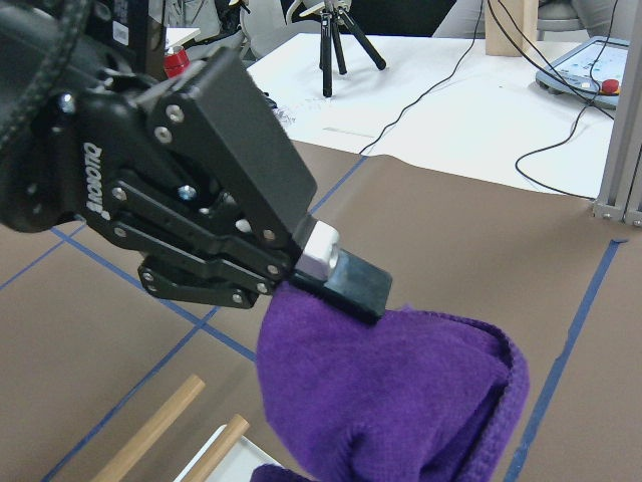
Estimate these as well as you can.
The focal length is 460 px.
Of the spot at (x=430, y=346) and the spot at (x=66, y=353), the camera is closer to the spot at (x=430, y=346).
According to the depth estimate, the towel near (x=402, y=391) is 15.2 cm from the camera.
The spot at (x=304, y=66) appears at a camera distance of 141.3 cm.
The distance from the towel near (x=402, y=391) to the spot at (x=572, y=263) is 47.7 cm.
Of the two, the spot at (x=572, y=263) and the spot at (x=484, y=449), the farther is the spot at (x=572, y=263).
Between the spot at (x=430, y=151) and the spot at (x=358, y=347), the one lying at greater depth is the spot at (x=430, y=151).
